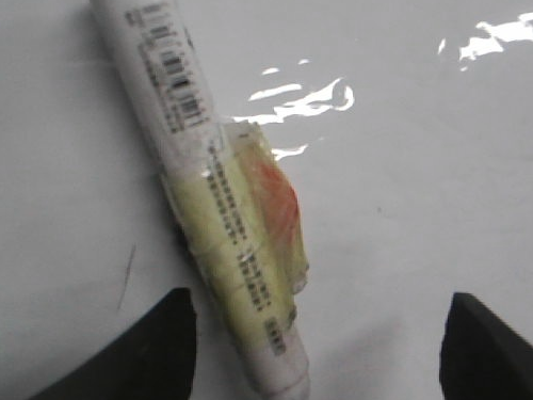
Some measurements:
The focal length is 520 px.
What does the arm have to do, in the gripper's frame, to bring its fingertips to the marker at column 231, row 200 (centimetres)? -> 1.9 cm to the left, then 2.8 cm up, then 0.6 cm forward
